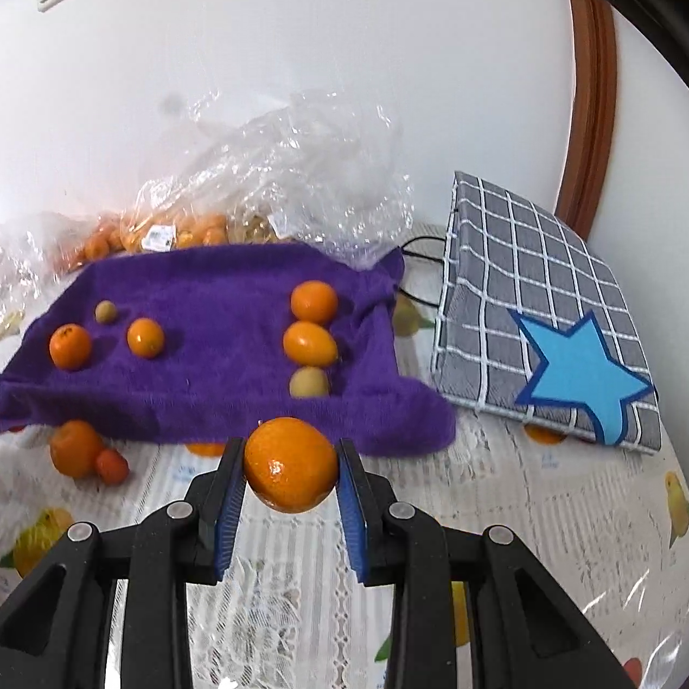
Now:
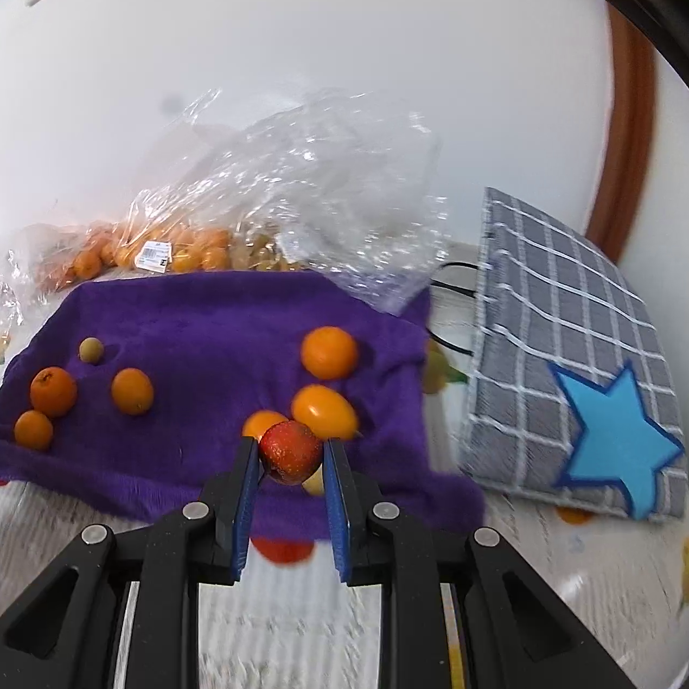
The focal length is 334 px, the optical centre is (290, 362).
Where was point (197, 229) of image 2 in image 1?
[198, 214]
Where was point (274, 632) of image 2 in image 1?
[270, 527]
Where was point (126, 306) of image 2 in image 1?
[136, 278]
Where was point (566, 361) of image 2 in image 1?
[526, 309]
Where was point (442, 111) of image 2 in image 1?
[415, 106]
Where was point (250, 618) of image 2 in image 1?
[247, 515]
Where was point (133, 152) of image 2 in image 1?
[139, 147]
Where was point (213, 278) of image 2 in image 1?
[213, 251]
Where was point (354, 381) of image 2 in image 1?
[336, 324]
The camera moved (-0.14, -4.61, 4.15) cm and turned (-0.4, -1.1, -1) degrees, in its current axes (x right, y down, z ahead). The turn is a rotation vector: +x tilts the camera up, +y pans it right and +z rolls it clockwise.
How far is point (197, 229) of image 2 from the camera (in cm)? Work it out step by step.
Match in image 1: (198, 214)
Lens distortion: too large to triangulate
Depth by eye ≈ 36.7 cm
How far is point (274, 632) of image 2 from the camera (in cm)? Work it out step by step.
Match in image 1: (270, 527)
Lens distortion: too large to triangulate
Depth by eye ≈ 12.9 cm
